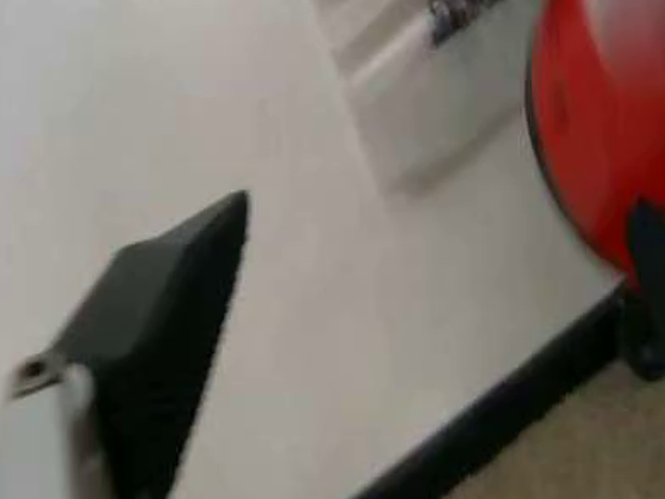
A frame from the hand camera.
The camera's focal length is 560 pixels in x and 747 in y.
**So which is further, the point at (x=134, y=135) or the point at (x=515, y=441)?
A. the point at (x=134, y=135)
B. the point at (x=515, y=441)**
B.

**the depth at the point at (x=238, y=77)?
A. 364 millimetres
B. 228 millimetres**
A.

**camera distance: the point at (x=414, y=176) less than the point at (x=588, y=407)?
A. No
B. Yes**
B.

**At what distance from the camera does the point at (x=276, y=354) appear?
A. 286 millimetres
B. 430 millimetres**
B.

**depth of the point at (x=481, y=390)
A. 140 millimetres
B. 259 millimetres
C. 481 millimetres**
C.

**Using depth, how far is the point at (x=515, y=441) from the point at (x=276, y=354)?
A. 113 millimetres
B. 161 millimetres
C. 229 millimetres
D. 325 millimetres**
C.

